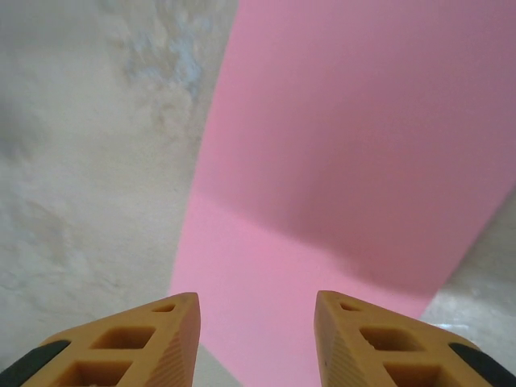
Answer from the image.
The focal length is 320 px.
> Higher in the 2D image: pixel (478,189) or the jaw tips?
Pixel (478,189).
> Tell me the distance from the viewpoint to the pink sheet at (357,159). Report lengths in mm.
~103 mm.
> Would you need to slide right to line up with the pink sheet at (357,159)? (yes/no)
Yes.
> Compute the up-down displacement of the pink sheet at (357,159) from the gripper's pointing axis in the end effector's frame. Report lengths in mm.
36 mm up.
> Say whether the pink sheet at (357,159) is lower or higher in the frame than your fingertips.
Higher.
